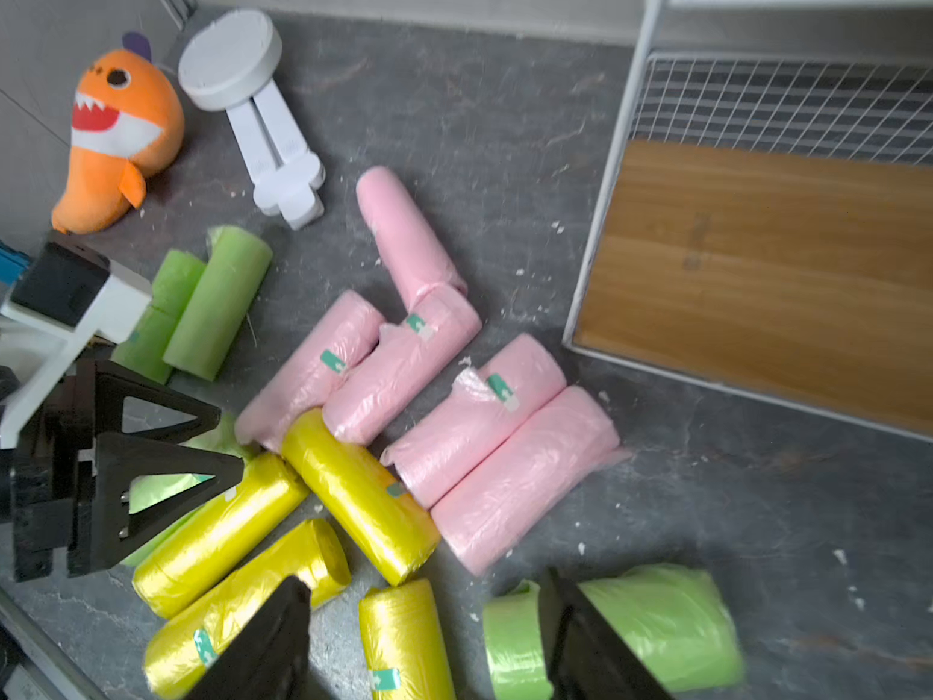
If the camera pans left, does the green roll at pixel (242, 254) leave the frame earlier or later than whatever is at the centre right now?
Answer: later
Facing the same way as the lens, would the green roll at pixel (242, 254) be off to your left or right?
Answer: left
Which of the gripper's sides, left or right, faces away from the pink roll at pixel (495, 397) from the wrist camera's view?
Answer: left
